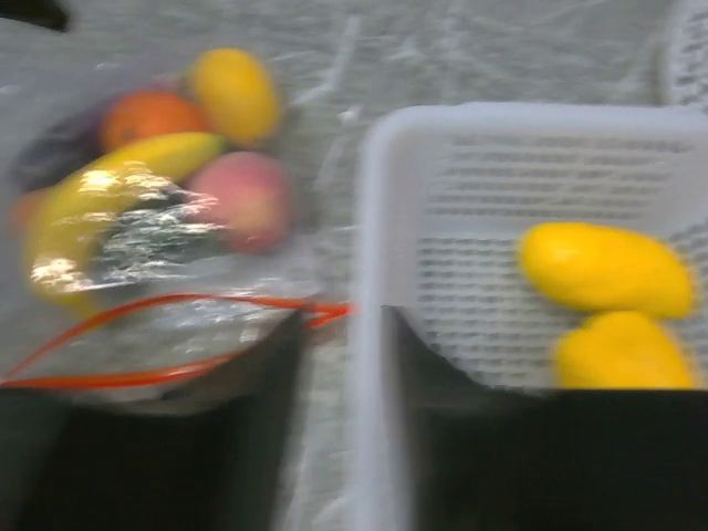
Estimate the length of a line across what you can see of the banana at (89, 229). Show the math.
Physical span: about 13.6 cm
Endpoints: (39, 295), (162, 136)
Apparent span = sqrt((162 - 39)^2 + (295 - 136)^2) = 201 px
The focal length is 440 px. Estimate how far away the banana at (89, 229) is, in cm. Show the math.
Depth = focal length * physical span / apparent span = 440 * 13.6 / 201 = 29.8 cm
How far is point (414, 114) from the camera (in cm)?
26.8
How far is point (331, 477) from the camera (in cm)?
29.4
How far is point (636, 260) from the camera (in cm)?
28.0
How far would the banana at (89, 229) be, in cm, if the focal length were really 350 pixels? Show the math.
Depth = focal length * physical span / apparent span = 350 * 13.6 / 201 = 23.7 cm
